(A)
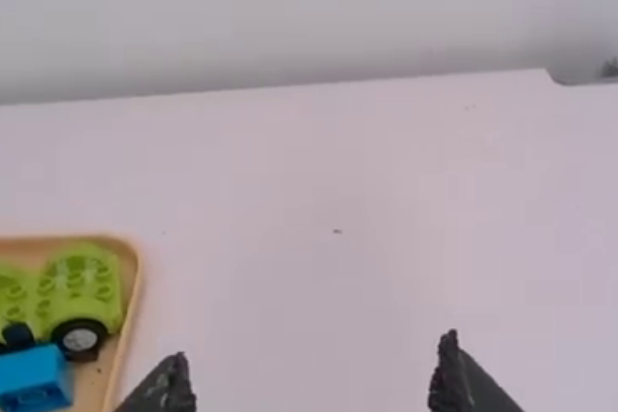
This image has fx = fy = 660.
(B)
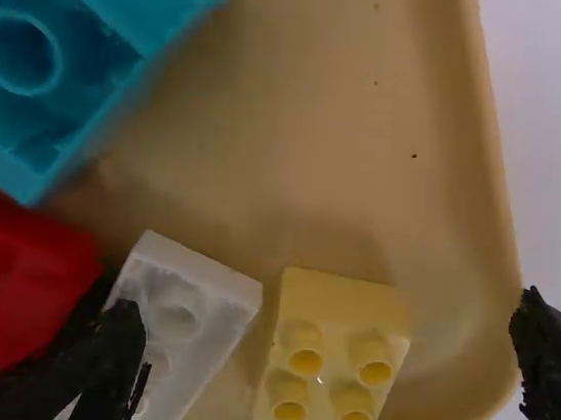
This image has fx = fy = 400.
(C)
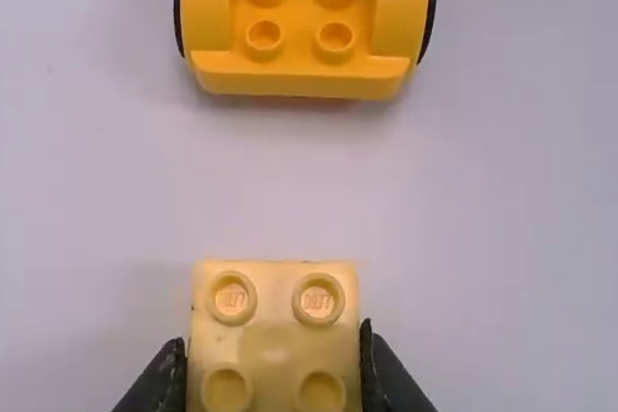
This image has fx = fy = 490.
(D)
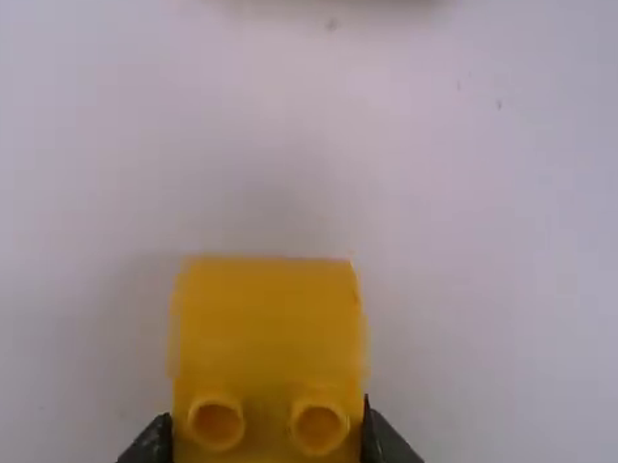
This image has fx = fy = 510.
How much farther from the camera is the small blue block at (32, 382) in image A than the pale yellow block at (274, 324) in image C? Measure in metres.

0.218 m

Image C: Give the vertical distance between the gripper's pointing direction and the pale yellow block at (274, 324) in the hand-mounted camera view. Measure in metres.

up by 0.011 m

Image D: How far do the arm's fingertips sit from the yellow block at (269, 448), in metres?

around 0.015 m

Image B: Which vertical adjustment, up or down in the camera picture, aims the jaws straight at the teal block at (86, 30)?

up

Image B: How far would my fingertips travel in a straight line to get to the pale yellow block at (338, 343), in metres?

around 0.007 m

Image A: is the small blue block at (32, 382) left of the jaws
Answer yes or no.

yes

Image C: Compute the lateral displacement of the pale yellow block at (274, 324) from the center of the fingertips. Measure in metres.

right by 0.003 m

